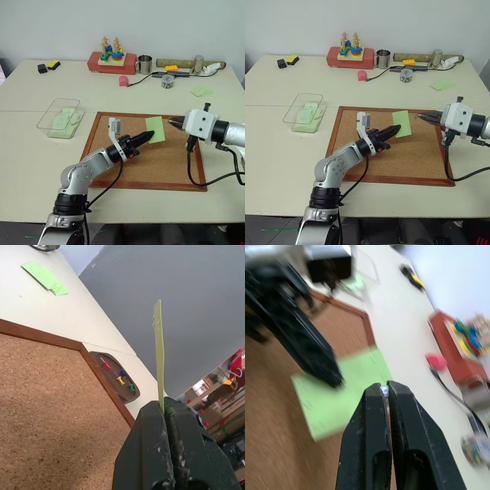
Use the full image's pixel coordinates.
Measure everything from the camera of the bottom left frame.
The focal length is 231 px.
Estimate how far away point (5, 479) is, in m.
0.119
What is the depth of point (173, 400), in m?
0.090
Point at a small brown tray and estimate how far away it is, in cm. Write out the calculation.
Pixel: (96, 357)
Endpoints: (97, 351), (134, 400)
Apparent size = √((134 − 97)² + (400 − 351)²) = 61 px
Real size ≈ 9.3 cm
Distance = focal length × real size ÷ apparent size = 231 × 9.3 ÷ 61 = 35.2 cm
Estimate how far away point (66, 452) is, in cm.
16.4
